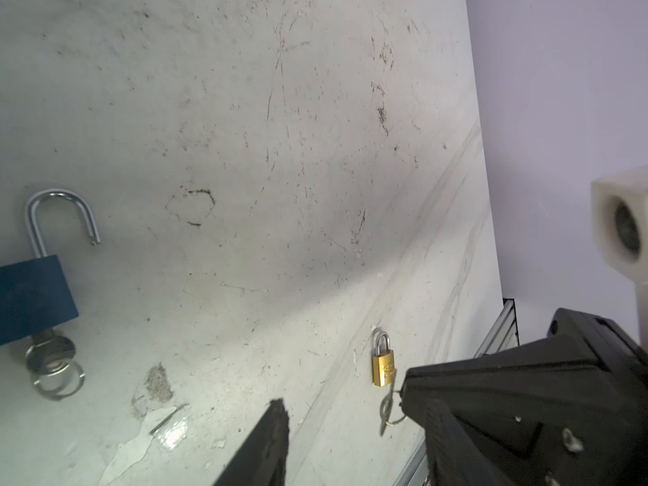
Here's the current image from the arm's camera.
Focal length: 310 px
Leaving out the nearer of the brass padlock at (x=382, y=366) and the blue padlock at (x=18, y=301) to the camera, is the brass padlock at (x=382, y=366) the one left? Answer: yes
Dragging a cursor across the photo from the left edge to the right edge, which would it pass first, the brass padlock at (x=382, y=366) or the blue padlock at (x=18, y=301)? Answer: the blue padlock
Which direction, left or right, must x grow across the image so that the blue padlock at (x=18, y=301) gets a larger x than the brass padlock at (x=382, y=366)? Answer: left
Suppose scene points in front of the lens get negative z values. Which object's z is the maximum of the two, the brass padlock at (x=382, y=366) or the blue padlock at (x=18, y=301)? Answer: the blue padlock
